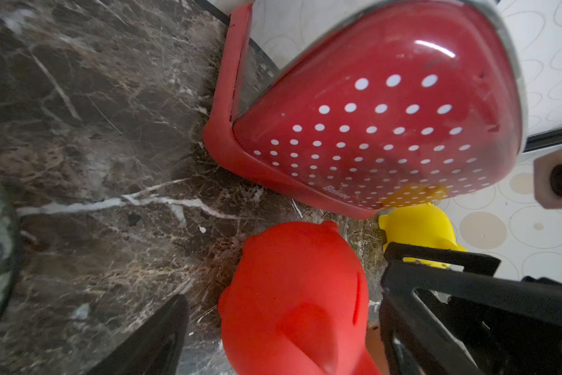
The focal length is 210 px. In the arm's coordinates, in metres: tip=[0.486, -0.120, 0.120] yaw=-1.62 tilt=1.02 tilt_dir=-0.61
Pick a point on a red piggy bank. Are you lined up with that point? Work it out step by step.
Red piggy bank: pixel (295, 300)
Spot straight below the gripper: (198, 289)
Gap right in the image ≈ 0.023 m
Gap up in the image ≈ -0.001 m
Image right, in the arm's axes = (cos(yaw), sin(yaw)) = (cos(-1.62), sin(-1.62)) = (-0.049, -0.999)
Image up, in the arm's axes = (-sin(yaw), cos(yaw)) = (0.999, -0.049)
Move = gap right * image right + gap up * image up = 0.023 * (-0.049, -0.999) + (-0.001) * (0.999, -0.049) = (-0.002, -0.023) m
Goal = tip + move = (0.486, -0.120) + (-0.002, -0.023) = (0.484, -0.143) m
Distance to move = sqrt((-0.002)^2 + (-0.023)^2) = 0.023 m
Lined up (within 0.02 m)? 0.023 >= 0.02, so no
